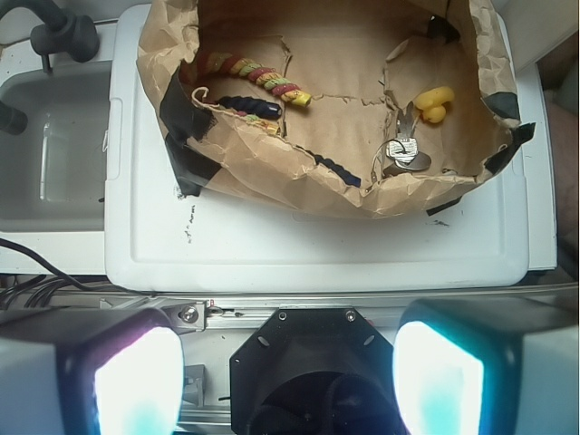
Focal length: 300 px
**Find the distance between the duck near <436, 101> and the camera. [inches] Number only.**
10.2

**What's the distance between the white bench near <317, 254> and the keys near <402, 149>, in inches? Number only.**
5.0

**For this image, determine the depth of the keys near <402, 149>. [inches] Number only.**
11.0

**Find the depth of the spot at pixel <389, 149>. [inches] Number only.**
11.2

**Range to the spot at pixel <209, 392>, in inches? Number only.**
10.9

